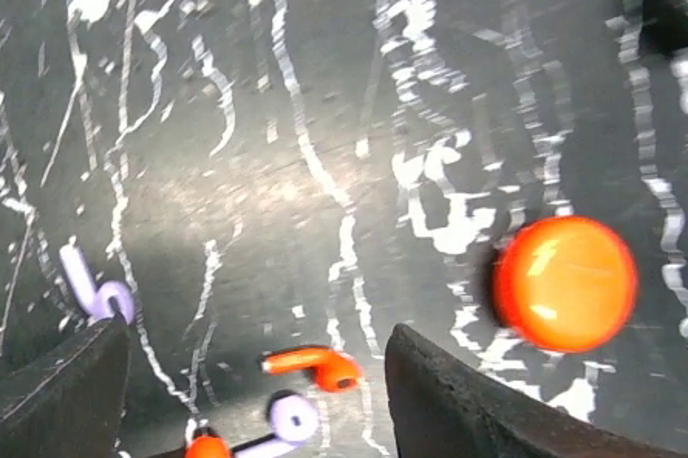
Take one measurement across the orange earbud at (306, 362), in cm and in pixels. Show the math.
Physical span ≈ 3.0 cm
Edges: (274, 353), (358, 379)
Span in pixels = √((358 − 274)² + (379 − 353)²) = 88 px
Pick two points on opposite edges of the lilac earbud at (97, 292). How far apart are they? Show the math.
Physical span ≈ 2.9 cm
Edges: (64, 266), (132, 320)
Span in pixels = √((132 − 64)² + (320 − 266)²) = 87 px
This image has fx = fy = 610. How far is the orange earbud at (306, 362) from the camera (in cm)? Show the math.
Distance = focal length × physical span ÷ span in pixels = 610 × 3.0 ÷ 88 = 20.8 cm
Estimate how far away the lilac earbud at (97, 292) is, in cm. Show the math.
Distance = focal length × physical span ÷ span in pixels = 610 × 2.9 ÷ 87 = 20.3 cm
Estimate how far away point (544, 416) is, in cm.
8.7
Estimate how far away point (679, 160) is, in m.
0.243
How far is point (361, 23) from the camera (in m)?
0.220
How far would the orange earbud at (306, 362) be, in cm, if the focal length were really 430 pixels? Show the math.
Distance = focal length × physical span ÷ span in pixels = 430 × 3.0 ÷ 88 = 14.7 cm
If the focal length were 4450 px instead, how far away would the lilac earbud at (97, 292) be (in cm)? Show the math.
Distance = focal length × physical span ÷ span in pixels = 4450 × 2.9 ÷ 87 = 148.3 cm
